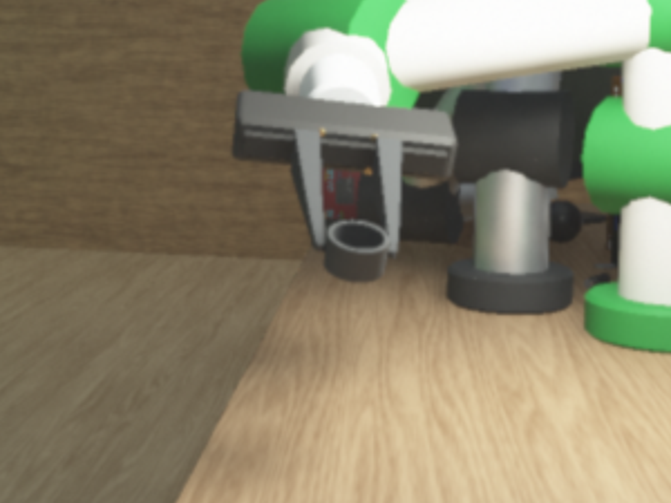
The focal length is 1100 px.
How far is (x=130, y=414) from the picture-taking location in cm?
282.3

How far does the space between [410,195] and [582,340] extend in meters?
0.309

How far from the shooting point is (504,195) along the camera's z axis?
100.3 centimetres

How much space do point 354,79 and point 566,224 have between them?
0.716 m

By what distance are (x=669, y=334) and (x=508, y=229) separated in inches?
7.86

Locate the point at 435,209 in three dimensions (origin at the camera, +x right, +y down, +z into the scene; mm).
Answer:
(104, -45, 1146)

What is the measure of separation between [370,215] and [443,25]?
1.243 feet

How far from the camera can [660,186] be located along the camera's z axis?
0.860 m

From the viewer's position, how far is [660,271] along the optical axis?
87.9cm

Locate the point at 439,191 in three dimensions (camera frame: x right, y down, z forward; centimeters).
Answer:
(10.9, -6.3, 114.5)

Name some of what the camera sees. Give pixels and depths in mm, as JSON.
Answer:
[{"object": "cap", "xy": [354, 260], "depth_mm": 583}]

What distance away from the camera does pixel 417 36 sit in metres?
0.823

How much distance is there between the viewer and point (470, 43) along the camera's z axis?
827mm

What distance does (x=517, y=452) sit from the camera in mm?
638

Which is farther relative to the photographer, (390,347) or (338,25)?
(390,347)

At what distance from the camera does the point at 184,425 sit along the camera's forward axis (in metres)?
2.739
